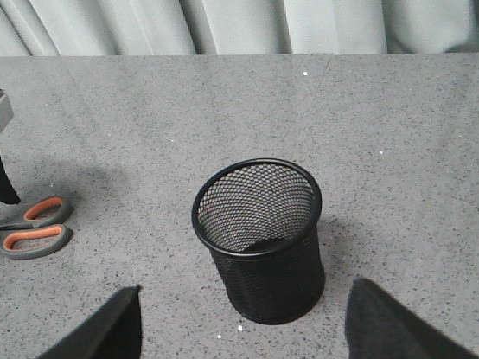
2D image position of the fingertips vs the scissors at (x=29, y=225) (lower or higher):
lower
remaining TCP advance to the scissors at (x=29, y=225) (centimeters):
31.6
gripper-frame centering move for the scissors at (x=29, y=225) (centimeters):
left 22.4, down 11.4
